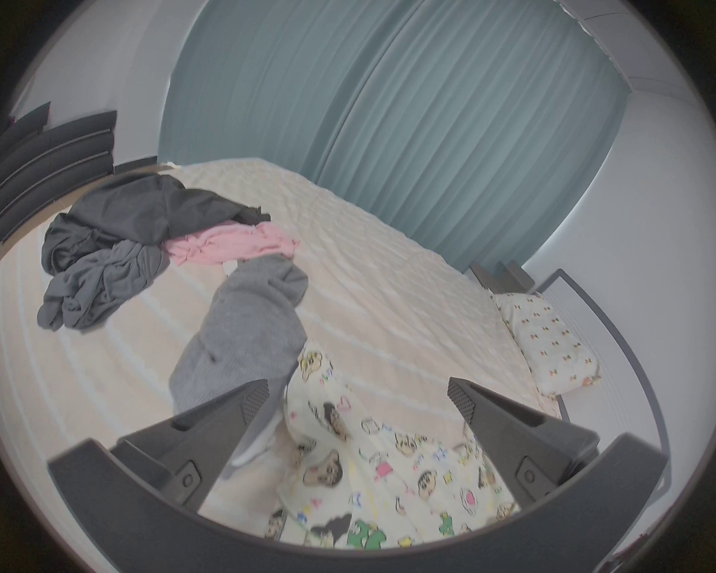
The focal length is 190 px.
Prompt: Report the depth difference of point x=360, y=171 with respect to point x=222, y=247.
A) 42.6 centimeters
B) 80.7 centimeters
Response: B) 80.7 centimeters

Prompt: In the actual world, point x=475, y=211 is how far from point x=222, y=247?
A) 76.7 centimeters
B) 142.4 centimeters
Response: B) 142.4 centimeters

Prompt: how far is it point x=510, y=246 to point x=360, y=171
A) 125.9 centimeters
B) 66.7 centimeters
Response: A) 125.9 centimeters

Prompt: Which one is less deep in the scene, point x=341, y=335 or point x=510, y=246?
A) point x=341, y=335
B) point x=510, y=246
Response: A) point x=341, y=335

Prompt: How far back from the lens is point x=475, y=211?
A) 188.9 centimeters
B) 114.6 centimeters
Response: B) 114.6 centimeters

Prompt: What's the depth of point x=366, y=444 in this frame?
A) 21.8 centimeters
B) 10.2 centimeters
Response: A) 21.8 centimeters

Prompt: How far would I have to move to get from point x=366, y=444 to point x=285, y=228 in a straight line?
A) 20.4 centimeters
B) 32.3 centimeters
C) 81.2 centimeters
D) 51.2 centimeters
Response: D) 51.2 centimeters

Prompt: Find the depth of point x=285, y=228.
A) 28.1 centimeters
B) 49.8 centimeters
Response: B) 49.8 centimeters

